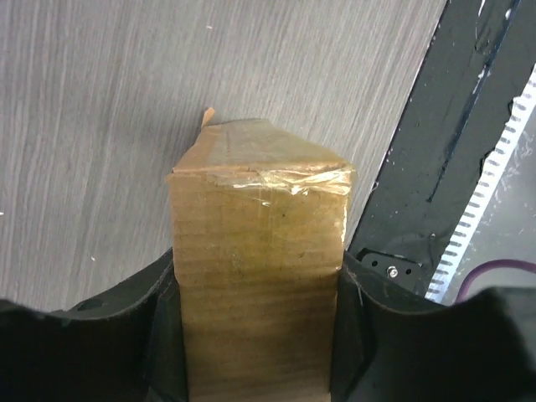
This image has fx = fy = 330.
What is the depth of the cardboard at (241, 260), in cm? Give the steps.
Physical size ~ 4.8 cm
Edges: (174, 260), (341, 260)
Size in pixels = 341 - 174 = 167 px
Distance = focal length * physical size / size in pixels = 330 * 4.8 / 167 = 9.5 cm
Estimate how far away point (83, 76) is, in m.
0.232
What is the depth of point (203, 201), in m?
0.087
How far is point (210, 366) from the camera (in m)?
0.101
